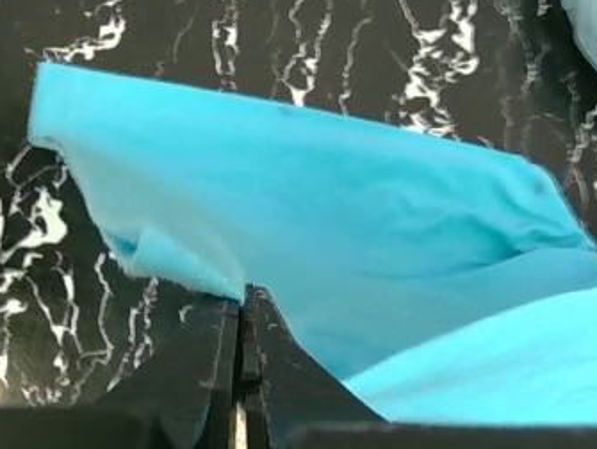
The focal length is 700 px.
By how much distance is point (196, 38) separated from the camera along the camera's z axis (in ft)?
1.72

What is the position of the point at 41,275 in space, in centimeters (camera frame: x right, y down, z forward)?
(-17.4, 3.4, 45.9)

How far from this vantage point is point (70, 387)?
1.476ft

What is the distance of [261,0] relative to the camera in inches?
21.45

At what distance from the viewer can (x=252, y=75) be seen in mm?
530

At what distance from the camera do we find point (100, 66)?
499mm

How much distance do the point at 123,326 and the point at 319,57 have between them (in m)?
0.26

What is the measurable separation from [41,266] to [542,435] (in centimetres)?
46.4

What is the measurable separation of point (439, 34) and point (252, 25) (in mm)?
158

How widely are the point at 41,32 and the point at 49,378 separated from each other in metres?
0.25

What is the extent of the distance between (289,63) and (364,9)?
3.26 inches

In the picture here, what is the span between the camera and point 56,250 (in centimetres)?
46.5

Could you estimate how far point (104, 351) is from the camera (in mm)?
460

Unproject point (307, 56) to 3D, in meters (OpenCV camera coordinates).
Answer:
(0.006, -0.132, 0.545)

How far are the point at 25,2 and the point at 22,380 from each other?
0.889 feet

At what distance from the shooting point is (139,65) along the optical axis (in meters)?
0.51

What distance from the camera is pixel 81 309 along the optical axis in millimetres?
462

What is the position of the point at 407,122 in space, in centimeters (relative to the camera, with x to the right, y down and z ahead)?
(8.5, -8.1, 55.6)
